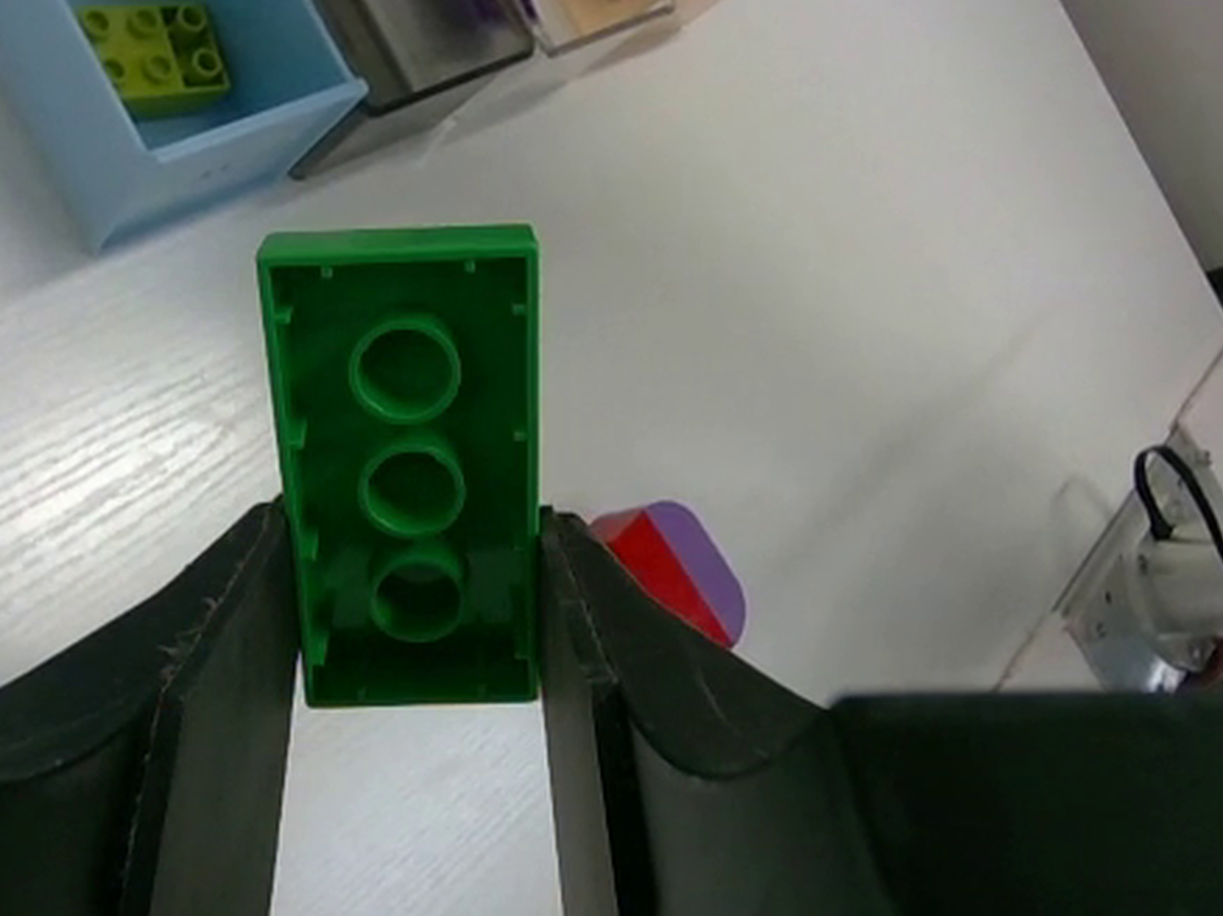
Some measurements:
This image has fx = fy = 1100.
To push the long dark green lego at <397, 328> out of the shot without it ever being centred, should the camera turn right or left?
A) right
B) left
=> A)
With x growing to the right, is centre_x minus the long dark green lego at <397, 328>'s x less than zero?
A) no
B) yes
=> A)
